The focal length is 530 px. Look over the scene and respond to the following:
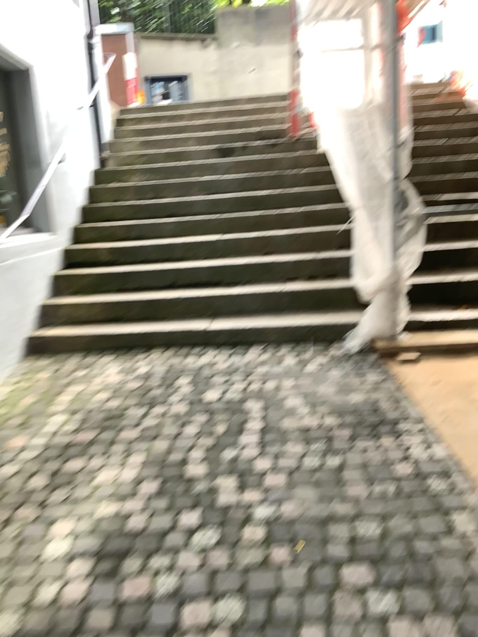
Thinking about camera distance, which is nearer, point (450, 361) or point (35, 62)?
point (450, 361)

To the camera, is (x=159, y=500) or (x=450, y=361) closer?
(x=159, y=500)

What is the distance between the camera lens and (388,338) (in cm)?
324

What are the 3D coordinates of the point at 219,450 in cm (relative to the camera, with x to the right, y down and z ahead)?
(-8, 63, 239)

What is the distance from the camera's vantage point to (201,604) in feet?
5.37

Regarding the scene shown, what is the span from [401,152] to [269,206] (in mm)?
1897

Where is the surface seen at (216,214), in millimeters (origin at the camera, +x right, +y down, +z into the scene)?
(-196, -896, 4879)

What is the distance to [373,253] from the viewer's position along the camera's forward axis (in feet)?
10.8

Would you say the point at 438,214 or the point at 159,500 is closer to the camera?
the point at 159,500

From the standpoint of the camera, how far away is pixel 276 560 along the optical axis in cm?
177

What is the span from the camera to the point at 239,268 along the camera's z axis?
13.7 feet

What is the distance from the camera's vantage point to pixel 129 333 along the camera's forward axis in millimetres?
3682

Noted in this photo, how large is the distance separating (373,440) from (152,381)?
1.33 m

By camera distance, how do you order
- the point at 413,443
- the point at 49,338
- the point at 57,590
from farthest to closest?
the point at 49,338 > the point at 413,443 > the point at 57,590

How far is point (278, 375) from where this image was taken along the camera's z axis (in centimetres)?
303

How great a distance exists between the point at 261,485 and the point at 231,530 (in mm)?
264

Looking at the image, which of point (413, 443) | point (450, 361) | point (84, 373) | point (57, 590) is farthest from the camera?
point (84, 373)

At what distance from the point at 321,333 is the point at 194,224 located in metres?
1.82

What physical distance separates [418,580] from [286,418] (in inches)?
41.3

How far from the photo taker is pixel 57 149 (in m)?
4.35

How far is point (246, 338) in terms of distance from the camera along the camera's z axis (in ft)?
11.6

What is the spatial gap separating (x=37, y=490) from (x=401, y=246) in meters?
2.47

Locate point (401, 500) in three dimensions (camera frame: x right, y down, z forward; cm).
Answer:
(61, 71, 199)
